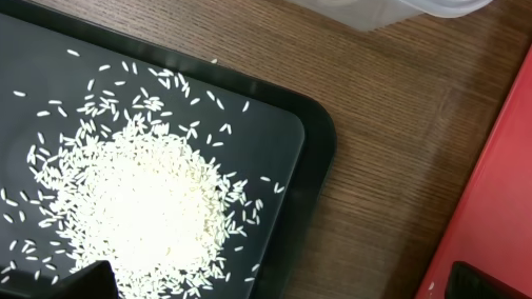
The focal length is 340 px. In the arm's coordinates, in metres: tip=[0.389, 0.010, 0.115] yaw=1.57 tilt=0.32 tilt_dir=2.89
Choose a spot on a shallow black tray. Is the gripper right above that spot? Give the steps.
Shallow black tray: pixel (312, 157)
Going straight down, the gripper lands at: (266, 182)
Gap right in the picture ≈ 0.029 m
Gap up in the picture ≈ 0.017 m
Picture right, in the arm's axes = (cos(yaw), sin(yaw)) = (cos(1.57), sin(1.57)) = (0.001, 1.000)
Picture up, in the arm's axes = (-sin(yaw), cos(yaw)) = (-1.000, 0.001)
Move = gap right × picture right + gap up × picture up = 0.029 × (0.001, 1.000) + 0.017 × (-1.000, 0.001) = (-0.017, 0.029) m
Target = tip + move = (0.389, 0.010) + (-0.017, 0.029) = (0.372, 0.039) m
Distance to move = √((-0.017)² + 0.029²) = 0.034 m
Lined up (within 0.02 m)? 0.034 ≥ 0.02, so no
